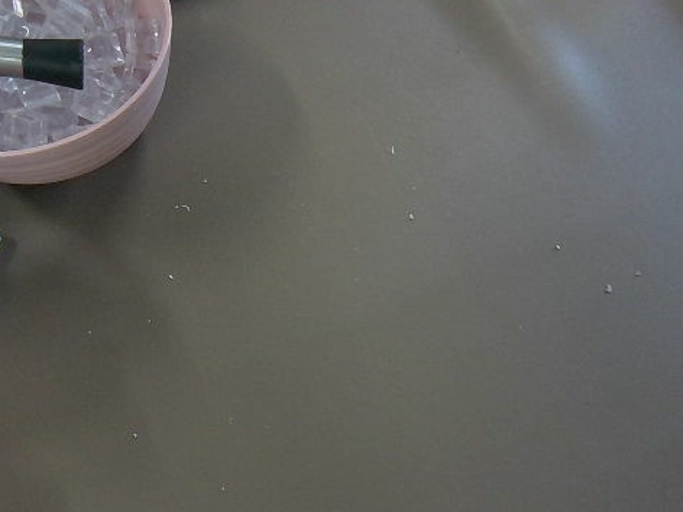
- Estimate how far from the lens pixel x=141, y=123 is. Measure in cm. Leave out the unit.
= 45.9
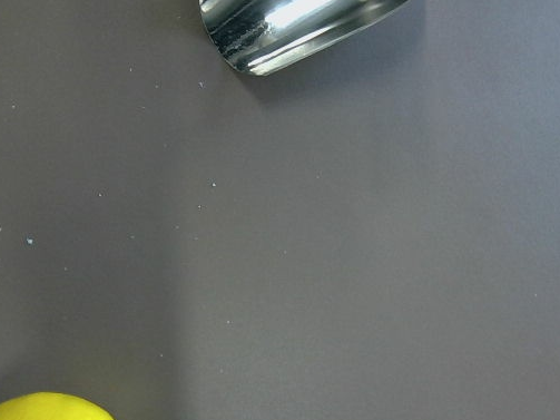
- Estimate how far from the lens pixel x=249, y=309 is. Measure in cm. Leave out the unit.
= 32.6
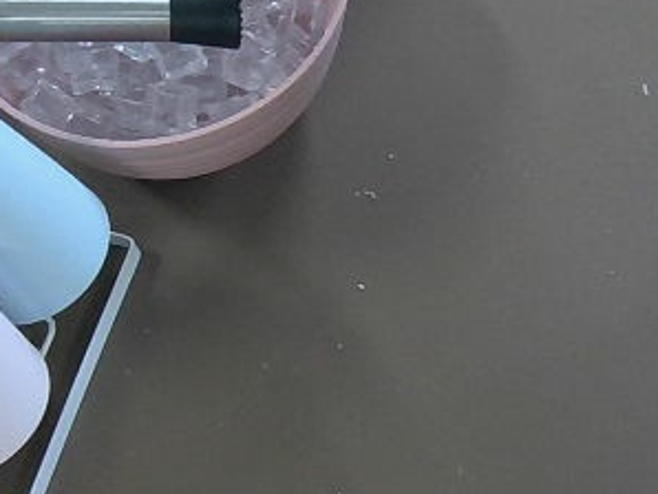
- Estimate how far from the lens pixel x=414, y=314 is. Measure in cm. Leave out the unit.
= 52.9
